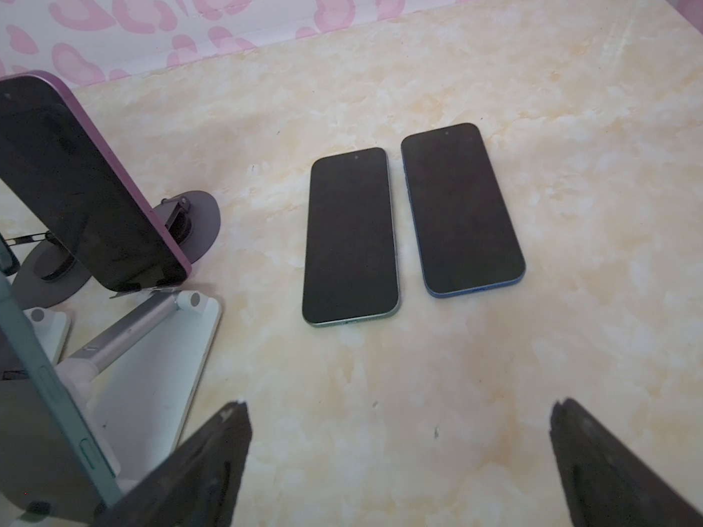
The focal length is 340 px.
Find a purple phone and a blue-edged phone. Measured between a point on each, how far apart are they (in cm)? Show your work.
Purple phone: at (18, 118), depth ~ 18.5 cm
Blue-edged phone: at (471, 257), depth ~ 24.0 cm
Gap across the image ~ 27.3 cm
Depth gap = 24.0 - 18.5 = 5.5 cm
Straight-line distance = sqrt(gap across the image**2 + depth gap**2) = sqrt(27.3**2 + 5.5**2) = 27.8 cm
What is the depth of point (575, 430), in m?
0.081
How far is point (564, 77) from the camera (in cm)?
33.2
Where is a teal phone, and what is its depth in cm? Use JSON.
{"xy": [12, 415], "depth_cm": 14.8}
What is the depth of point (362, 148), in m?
0.323
